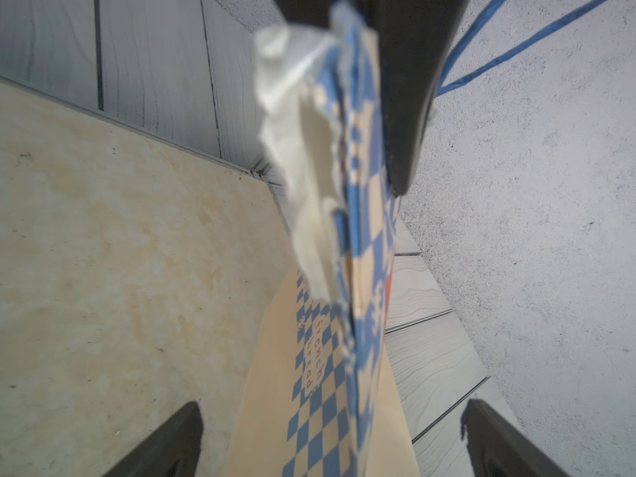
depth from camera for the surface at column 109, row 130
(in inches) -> Roughly 17.4 inches
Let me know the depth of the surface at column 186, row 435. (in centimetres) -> Roughly 8.2 centimetres
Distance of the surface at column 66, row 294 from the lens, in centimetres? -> Roughly 28.8 centimetres
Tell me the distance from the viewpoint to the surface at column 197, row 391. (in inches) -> Roughly 12.5 inches
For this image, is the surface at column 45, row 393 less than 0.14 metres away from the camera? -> No
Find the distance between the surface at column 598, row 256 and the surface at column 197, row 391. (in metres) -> Roughly 0.592 metres
